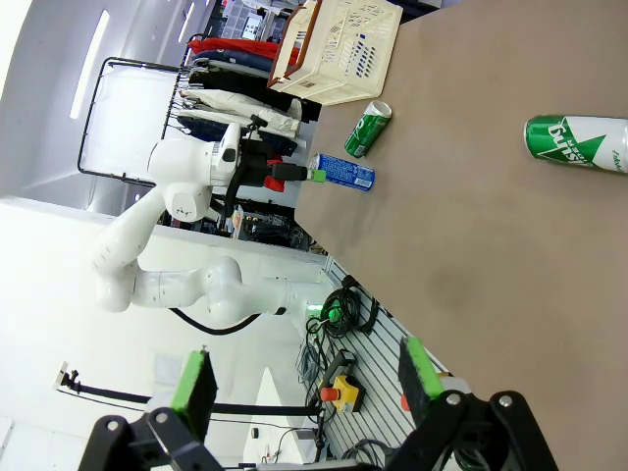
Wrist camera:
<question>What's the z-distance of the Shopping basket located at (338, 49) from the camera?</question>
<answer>approx. 69.8 cm</answer>
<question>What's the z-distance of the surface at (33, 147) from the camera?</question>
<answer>approx. 205.4 cm</answer>
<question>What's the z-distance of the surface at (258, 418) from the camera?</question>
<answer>approx. 134.2 cm</answer>
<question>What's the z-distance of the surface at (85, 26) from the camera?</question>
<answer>approx. 221.1 cm</answer>
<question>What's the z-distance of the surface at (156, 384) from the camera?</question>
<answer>approx. 211.8 cm</answer>
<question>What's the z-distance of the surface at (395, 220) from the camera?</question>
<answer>approx. 63.5 cm</answer>
